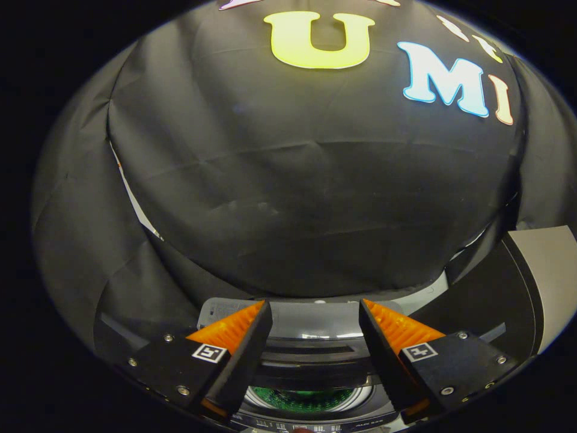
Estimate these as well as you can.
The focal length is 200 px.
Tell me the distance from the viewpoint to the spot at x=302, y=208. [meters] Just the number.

0.665

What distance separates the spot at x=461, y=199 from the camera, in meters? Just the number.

0.592

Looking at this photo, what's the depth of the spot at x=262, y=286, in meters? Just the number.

0.896

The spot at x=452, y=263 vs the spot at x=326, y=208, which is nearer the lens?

spot at x=326, y=208

